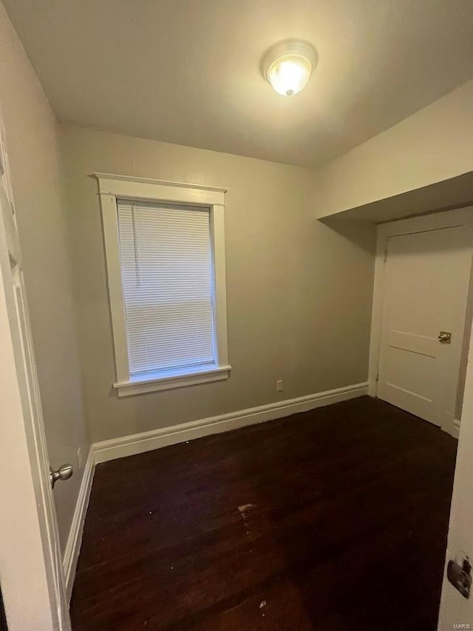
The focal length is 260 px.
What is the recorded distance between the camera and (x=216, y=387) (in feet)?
8.43

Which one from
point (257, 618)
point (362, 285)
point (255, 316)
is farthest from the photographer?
point (362, 285)

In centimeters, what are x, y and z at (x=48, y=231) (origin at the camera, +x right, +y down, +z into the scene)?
(-101, -45, 143)

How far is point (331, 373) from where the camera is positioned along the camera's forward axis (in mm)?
3109

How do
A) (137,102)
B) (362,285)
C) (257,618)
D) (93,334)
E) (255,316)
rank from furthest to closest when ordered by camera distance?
1. (362,285)
2. (255,316)
3. (93,334)
4. (137,102)
5. (257,618)

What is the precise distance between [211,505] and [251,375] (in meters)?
1.19

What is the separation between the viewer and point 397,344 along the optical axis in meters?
3.00

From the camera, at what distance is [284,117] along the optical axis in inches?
72.4

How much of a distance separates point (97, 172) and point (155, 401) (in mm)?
1880

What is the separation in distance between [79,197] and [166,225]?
2.12 feet

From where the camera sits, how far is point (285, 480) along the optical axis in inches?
77.8

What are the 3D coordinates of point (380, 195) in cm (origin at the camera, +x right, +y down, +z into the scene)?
(114, -95, 210)

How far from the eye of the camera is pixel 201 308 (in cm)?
247

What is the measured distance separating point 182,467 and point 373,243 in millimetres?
3082

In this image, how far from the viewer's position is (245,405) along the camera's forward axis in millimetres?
2711

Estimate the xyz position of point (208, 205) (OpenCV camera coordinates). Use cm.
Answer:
(-24, -97, 233)

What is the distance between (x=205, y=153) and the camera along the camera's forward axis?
226 cm

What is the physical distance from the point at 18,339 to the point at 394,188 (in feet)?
7.90

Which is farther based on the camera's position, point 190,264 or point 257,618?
point 190,264

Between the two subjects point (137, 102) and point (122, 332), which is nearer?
point (137, 102)

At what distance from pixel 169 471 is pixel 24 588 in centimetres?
166

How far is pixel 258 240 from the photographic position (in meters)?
2.54

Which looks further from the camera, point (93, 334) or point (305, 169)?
point (305, 169)
